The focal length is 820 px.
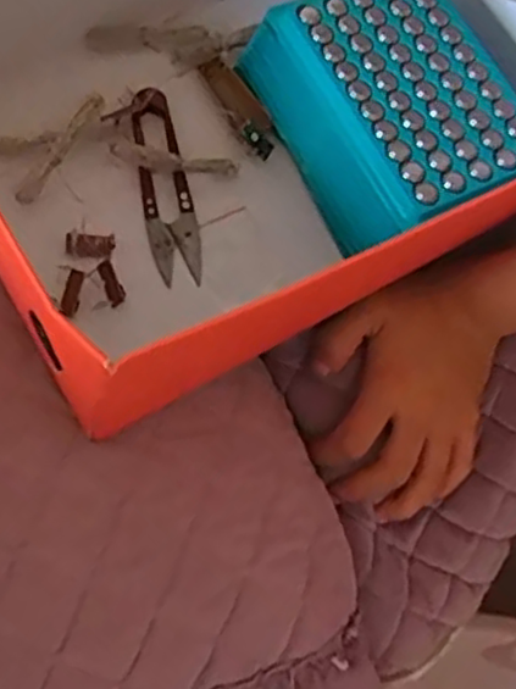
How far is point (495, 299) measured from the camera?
1.357 ft

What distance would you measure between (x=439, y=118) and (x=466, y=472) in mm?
190

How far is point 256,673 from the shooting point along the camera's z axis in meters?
0.348

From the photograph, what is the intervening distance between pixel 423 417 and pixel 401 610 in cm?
10.5

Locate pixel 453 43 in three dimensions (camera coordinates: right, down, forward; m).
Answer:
(0.095, -0.146, 0.396)

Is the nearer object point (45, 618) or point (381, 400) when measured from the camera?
point (45, 618)

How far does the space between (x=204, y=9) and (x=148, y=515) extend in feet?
0.889

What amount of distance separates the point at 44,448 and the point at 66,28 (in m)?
0.214

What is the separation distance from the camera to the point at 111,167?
0.388 m

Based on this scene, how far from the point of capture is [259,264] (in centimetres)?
39.8

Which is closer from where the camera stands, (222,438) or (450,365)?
(222,438)

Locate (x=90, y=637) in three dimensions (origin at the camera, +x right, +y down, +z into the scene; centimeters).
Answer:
(-6.5, 11.3, 31.9)

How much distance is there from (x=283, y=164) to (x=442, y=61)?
0.293ft

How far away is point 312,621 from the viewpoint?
0.359m

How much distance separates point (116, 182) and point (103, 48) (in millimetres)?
80

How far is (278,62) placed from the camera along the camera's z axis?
15.71 inches

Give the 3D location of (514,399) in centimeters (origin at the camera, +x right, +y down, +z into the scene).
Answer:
(14.0, 2.9, 46.2)

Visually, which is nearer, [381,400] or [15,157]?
[15,157]

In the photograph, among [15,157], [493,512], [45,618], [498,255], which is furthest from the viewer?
[493,512]

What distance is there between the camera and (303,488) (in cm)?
39.3

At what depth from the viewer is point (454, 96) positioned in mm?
387

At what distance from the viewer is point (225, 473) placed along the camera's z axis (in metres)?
0.364

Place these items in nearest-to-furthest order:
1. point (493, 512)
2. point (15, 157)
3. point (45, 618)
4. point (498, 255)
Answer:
point (45, 618) → point (15, 157) → point (498, 255) → point (493, 512)
